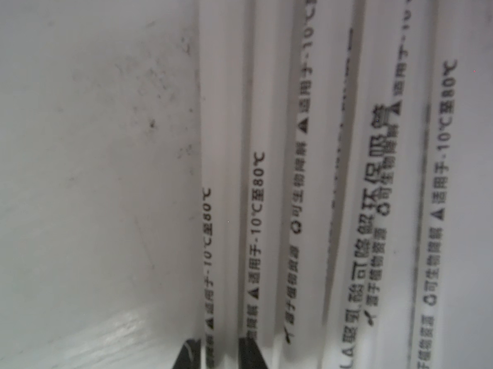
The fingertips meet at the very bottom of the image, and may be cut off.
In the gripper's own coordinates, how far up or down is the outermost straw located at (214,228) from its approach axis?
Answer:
3.9 cm up
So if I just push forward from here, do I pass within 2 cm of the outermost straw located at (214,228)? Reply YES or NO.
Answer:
NO
